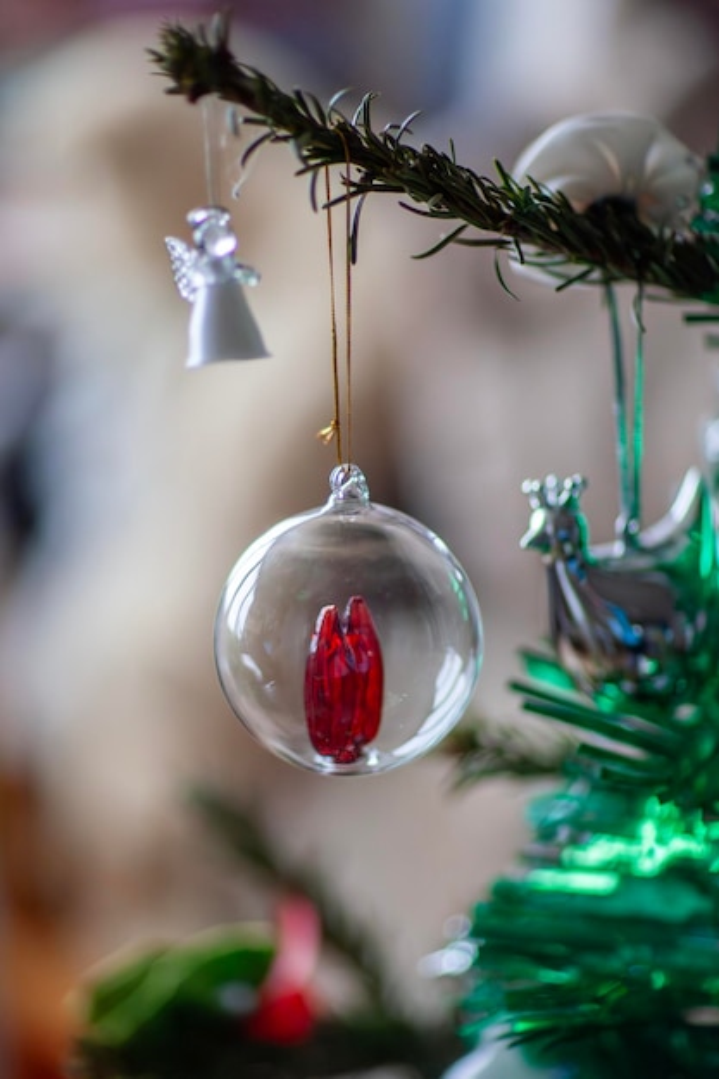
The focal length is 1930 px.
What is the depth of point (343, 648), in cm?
45.2
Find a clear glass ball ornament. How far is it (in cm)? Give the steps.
Position in the image: (347, 635)
Endpoints: (347, 466), (350, 773)
Size in the image = sqrt((350 - 347)^2 + (773 - 466)^2) = 307 px
Physical size ≈ 7.3 cm
Distance from the camera = focal length * physical size / size in the image = 1930 * 7.3 / 307 = 45.9 cm
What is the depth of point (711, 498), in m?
0.545
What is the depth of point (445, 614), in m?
0.457
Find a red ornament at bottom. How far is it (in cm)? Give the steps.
Position in the image: (343, 681)
Endpoints: (340, 762), (350, 597)
Size in the image = sqrt((350 - 340)^2 + (762 - 597)^2) = 165 px
Physical size ≈ 3.9 cm
Distance from the camera = focal length * physical size / size in the image = 1930 * 3.9 / 165 = 45.6 cm
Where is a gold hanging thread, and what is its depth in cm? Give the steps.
Position in the image: (335, 338)
Endpoints: (338, 462), (349, 162)
Size in the image = sqrt((349 - 338)^2 + (462 - 162)^2) = 300 px
Physical size ≈ 7.3 cm
Distance from the camera = focal length * physical size / size in the image = 1930 * 7.3 / 300 = 47.0 cm
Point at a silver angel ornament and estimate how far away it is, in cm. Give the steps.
Position in the image: (216, 292)
Endpoints: (199, 209), (228, 359)
Size in the image = sqrt((228 - 199)^2 + (359 - 209)^2) = 153 px
Physical size ≈ 3.9 cm
Distance from the camera = focal length * physical size / size in the image = 1930 * 3.9 / 153 = 49.2 cm
